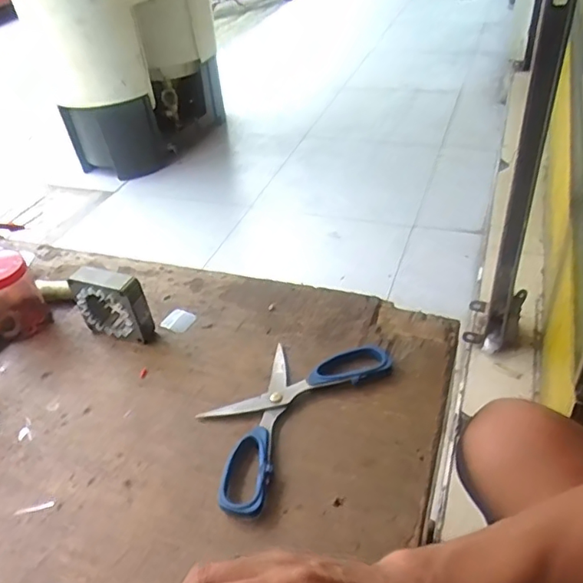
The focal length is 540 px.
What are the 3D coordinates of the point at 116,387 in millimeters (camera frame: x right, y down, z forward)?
(-169, 92, 524)

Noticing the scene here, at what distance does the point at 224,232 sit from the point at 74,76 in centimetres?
81.2

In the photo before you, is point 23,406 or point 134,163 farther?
point 134,163

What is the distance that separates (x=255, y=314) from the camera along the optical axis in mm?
585

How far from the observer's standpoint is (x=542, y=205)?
144.8 cm

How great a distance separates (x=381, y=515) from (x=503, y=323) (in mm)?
813

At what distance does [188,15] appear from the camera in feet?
7.62

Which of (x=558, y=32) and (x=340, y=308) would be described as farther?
(x=558, y=32)

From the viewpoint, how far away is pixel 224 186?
85.06 inches

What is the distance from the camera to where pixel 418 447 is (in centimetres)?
44.2

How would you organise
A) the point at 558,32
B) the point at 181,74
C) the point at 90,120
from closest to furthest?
the point at 558,32 → the point at 90,120 → the point at 181,74

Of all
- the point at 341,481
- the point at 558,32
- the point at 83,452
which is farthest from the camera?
the point at 558,32

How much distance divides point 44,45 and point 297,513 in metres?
2.16

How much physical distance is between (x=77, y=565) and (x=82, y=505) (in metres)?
0.05

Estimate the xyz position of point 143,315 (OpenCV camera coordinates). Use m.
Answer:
(-0.152, 0.025, 0.554)

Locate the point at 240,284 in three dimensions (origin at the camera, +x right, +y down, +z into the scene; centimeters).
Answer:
(-5.9, -0.8, 62.8)

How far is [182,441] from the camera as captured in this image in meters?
0.47

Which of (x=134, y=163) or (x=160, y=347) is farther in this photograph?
(x=134, y=163)

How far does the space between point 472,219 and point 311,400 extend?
1.46 meters

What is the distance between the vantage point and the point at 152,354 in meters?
0.55

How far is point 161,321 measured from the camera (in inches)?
23.16

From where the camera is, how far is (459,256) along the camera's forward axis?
1666mm

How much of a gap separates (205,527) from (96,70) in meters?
2.04
